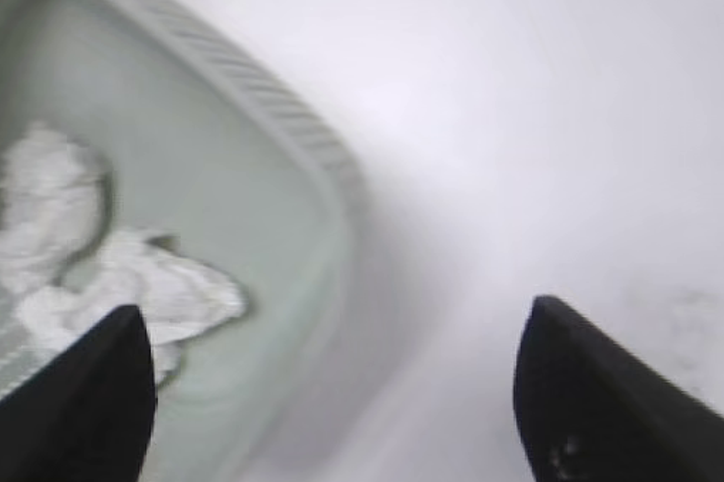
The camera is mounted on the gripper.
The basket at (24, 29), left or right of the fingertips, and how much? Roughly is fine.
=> Close to 0.14 m left.
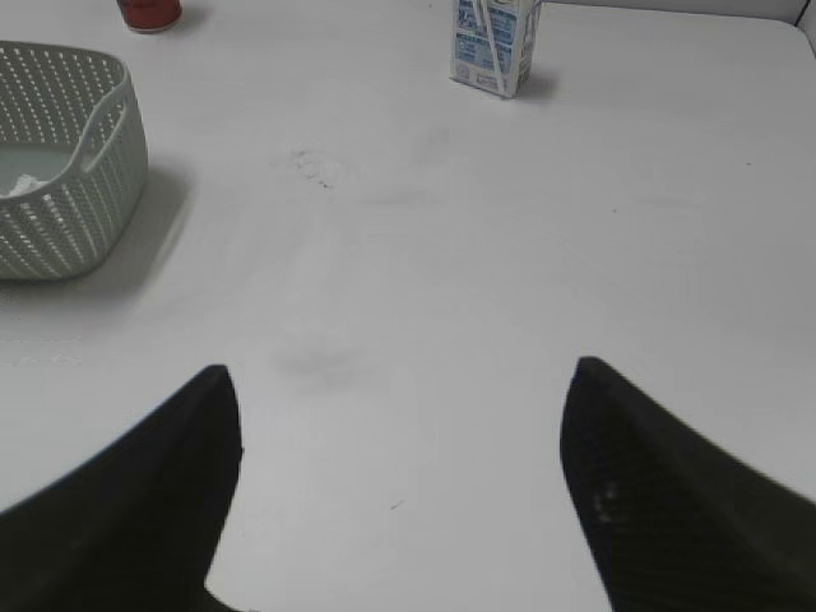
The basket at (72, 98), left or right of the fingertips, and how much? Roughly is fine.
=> Close to 0.23 m left.
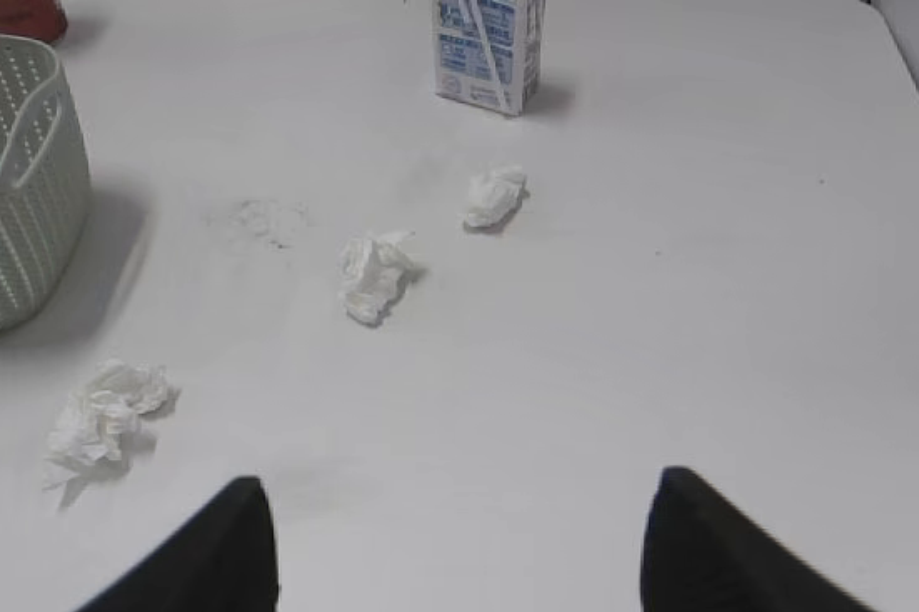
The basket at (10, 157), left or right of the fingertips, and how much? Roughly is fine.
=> Close to 0.19 m left.
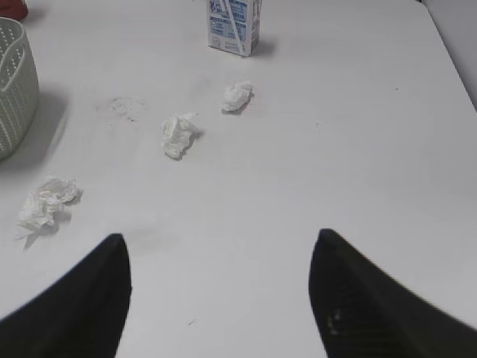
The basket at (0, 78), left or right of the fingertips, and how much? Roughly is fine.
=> Close to 0.19 m left.
